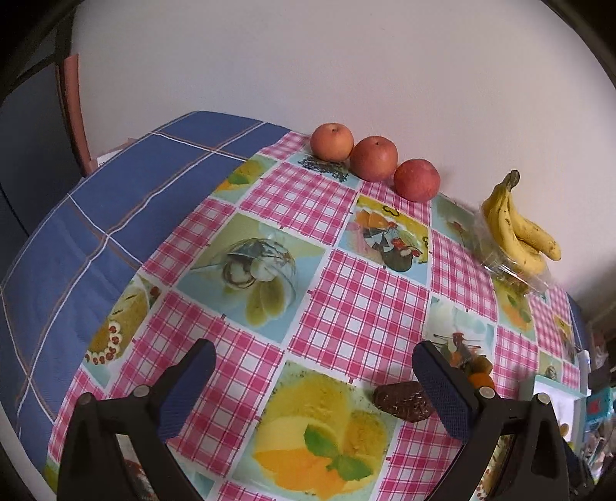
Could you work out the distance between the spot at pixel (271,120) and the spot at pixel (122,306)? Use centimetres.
About 44.5cm.
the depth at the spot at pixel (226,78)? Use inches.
It's 14.5in away.
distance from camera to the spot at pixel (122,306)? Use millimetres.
The spot at pixel (122,306) sits about 176mm away.
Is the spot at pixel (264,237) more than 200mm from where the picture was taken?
yes
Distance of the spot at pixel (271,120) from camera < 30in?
yes
